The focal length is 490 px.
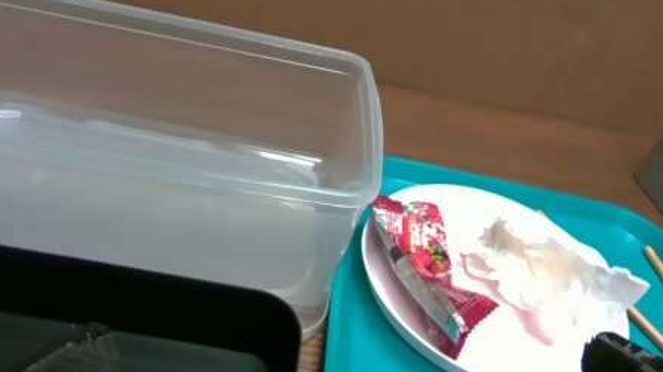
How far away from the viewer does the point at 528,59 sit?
1.932 ft

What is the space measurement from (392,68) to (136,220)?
42.9 cm

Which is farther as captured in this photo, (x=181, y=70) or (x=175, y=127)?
(x=175, y=127)

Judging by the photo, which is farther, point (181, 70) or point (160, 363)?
point (181, 70)

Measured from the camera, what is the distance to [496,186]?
0.44 meters

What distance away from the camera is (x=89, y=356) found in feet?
0.29

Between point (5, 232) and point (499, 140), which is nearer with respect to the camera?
point (5, 232)

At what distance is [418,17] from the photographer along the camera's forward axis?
56.3 cm

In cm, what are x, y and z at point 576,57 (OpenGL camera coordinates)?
(30.3, 15.8, -58.7)

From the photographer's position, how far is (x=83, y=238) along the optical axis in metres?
0.25

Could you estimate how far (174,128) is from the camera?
41.6 cm

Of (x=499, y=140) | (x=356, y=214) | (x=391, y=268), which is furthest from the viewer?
(x=499, y=140)

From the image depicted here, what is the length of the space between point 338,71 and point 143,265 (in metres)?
0.20

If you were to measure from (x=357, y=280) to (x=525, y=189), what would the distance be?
20.4cm

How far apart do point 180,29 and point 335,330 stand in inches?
9.63

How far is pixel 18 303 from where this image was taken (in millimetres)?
259

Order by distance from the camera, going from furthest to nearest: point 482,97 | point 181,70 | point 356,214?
1. point 482,97
2. point 181,70
3. point 356,214

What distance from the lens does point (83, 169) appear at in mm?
224

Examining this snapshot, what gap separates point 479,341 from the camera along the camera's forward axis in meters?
0.30

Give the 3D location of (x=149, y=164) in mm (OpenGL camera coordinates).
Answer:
(-81, 10, -223)

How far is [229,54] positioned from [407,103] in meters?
0.27

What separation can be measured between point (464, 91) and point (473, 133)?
87 mm

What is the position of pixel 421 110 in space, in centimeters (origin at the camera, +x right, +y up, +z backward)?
(10.6, 8.9, -57.1)
